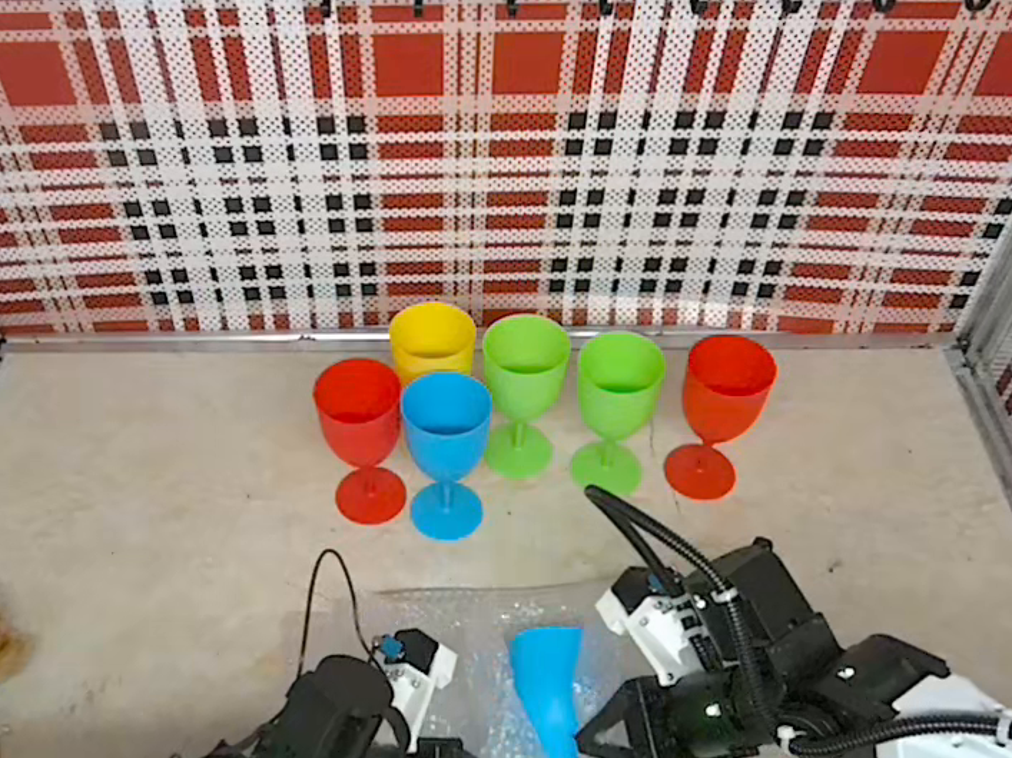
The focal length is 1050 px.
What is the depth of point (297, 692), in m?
0.677
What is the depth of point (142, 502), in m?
1.078
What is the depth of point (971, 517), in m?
1.082
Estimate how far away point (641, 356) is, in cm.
102.7
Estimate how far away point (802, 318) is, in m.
1.270
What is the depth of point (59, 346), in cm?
127.7
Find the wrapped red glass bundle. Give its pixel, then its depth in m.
(358, 402), 0.963 m
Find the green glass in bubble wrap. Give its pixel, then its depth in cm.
(528, 349), 102.5 cm
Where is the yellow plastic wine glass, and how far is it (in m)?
(444, 335), 1.060 m
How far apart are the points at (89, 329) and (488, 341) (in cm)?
54.6
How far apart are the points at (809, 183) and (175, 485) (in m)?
0.754
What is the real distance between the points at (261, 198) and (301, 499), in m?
0.332
